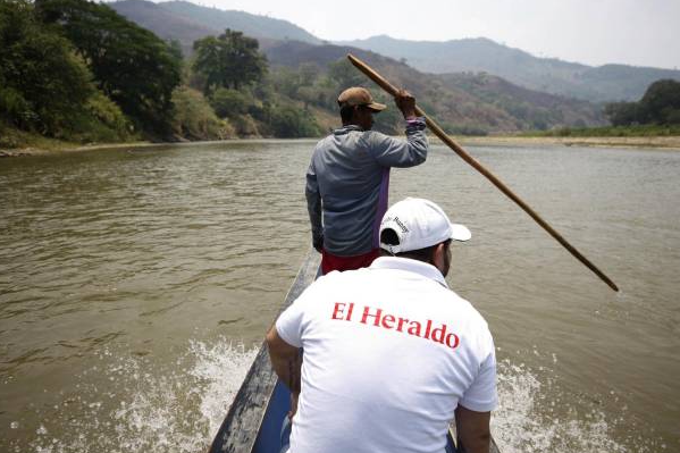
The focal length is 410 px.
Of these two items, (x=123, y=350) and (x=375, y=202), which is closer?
(x=375, y=202)

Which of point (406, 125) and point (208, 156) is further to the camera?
point (208, 156)

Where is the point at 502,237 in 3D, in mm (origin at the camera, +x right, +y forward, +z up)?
(3628, 9520, -261)

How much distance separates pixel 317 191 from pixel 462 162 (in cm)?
3008

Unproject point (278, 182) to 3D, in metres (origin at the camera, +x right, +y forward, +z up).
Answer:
(-2.67, 17.68, 1.89)

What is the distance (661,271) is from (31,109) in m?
33.2

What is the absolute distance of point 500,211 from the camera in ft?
41.5

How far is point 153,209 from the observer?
1092cm

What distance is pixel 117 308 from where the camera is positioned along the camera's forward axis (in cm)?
517

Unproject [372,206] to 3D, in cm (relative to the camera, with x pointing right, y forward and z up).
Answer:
(26, 334, 16)

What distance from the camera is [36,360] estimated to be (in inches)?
157

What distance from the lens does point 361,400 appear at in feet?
4.24

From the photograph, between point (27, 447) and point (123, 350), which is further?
point (123, 350)

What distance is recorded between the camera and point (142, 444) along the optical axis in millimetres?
3059

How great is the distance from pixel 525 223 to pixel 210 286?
8499 mm

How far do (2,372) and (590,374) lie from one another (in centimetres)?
575

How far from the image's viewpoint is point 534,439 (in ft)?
11.2

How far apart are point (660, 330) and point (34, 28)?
39.4 metres

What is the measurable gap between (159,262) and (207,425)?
165 inches

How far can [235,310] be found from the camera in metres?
5.32

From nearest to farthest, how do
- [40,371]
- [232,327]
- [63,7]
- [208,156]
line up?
[40,371], [232,327], [208,156], [63,7]

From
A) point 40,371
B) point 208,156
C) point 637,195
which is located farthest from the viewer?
point 208,156

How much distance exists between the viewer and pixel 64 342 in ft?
14.2
